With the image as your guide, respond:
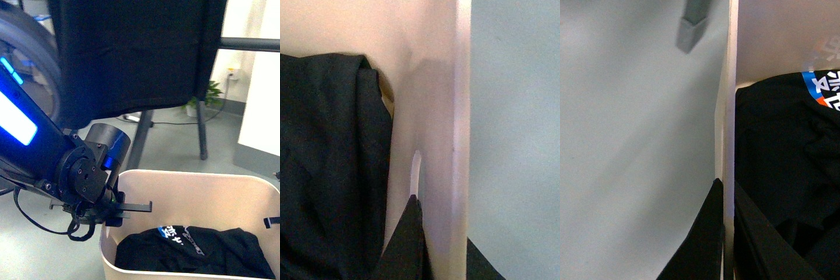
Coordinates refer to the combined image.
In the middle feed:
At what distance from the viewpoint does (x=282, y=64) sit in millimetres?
192

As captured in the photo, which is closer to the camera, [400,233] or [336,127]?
[400,233]

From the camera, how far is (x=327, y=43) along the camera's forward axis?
204 mm

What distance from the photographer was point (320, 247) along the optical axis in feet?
0.58

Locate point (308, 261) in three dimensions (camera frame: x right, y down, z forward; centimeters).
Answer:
(-7.0, 7.7, 17.9)

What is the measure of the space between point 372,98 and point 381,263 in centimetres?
14.1

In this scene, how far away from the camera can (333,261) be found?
17.7cm

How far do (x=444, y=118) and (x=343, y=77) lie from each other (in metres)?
0.13

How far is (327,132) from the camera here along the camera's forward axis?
0.608 ft

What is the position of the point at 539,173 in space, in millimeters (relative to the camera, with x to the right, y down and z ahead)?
(128, 37, 331)

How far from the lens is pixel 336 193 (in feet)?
0.58

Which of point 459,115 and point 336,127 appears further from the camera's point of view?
point 336,127

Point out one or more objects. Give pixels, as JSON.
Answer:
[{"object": "hamper wall", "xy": [438, 104]}]

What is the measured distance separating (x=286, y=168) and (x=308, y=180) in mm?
19

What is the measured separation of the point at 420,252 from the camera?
2.87 inches

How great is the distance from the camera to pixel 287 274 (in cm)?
18.2

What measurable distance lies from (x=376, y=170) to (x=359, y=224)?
0.04m
